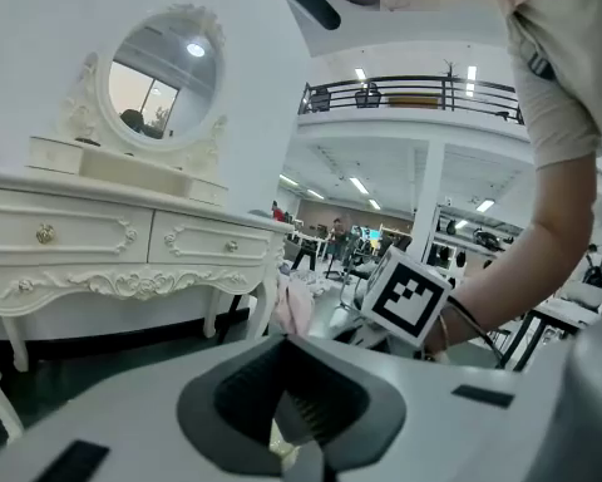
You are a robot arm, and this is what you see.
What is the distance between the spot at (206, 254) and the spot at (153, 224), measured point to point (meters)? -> Just about 0.156 meters.
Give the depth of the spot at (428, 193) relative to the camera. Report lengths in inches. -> 88.2 inches, roughly.
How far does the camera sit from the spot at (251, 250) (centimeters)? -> Around 57.4 centimeters.
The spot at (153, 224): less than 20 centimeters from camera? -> no
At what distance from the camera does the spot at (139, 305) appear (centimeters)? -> The spot at (139, 305) sits about 67.2 centimeters away.
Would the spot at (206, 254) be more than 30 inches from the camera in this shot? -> no
